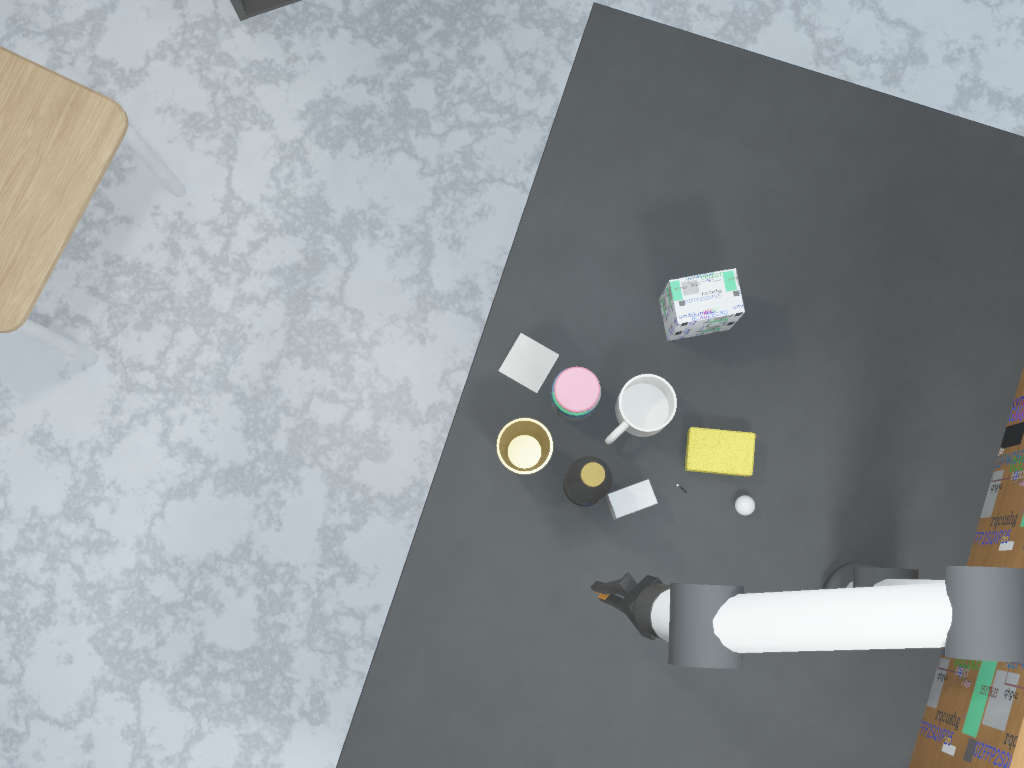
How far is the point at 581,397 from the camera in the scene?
1.917 metres

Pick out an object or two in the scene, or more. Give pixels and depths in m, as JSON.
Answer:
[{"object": "tile", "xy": [528, 363], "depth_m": 2.022}, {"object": "jar", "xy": [575, 393], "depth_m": 1.918}]

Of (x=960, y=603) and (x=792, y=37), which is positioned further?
(x=792, y=37)

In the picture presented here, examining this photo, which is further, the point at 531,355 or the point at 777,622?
the point at 531,355

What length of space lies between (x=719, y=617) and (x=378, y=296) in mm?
1435

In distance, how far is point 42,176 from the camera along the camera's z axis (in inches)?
94.07

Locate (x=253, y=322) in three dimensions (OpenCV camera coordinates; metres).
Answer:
(-0.514, -0.122, 2.822)

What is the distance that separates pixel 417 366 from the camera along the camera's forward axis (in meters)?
2.809

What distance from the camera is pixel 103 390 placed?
2.806 meters

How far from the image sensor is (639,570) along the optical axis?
78.22 inches

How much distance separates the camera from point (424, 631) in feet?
6.487

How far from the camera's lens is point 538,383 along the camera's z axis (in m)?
2.019

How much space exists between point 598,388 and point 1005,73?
1.455 m

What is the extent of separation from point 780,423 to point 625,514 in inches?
10.53

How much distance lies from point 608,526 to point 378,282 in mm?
1012

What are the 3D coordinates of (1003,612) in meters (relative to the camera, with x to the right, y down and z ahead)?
(0.474, 0.220, 1.368)

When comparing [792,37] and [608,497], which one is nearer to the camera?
[608,497]

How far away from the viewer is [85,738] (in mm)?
2719
